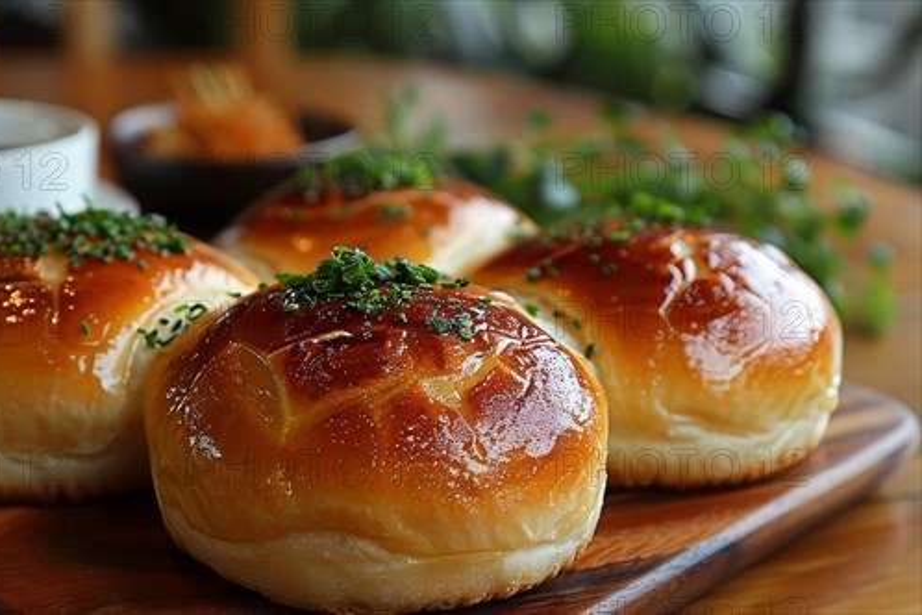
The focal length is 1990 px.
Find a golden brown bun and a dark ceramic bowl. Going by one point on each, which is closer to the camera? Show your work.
Golden brown bun: pixel (30, 367), depth ≈ 53.7 cm
Dark ceramic bowl: pixel (208, 175), depth ≈ 73.6 cm
Comparison: 53.7 < 73.6
Answer: golden brown bun
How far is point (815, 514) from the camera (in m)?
0.551
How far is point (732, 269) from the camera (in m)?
0.557
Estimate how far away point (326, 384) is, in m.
0.496
